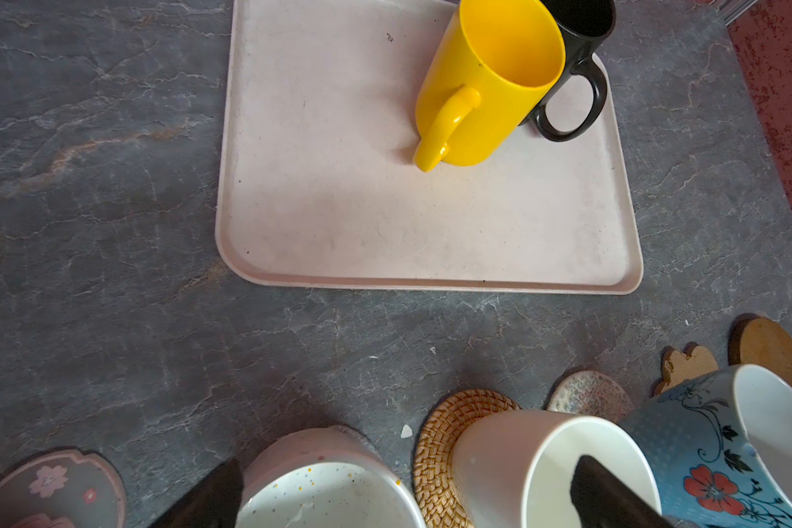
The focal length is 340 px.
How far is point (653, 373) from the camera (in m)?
0.328
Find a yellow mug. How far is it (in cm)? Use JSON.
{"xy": [471, 107], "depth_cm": 21.8}
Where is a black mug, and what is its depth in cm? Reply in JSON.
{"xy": [581, 9], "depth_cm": 28.1}
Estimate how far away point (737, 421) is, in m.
0.181
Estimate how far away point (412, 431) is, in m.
0.246
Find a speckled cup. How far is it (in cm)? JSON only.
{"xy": [329, 525], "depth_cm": 20.5}
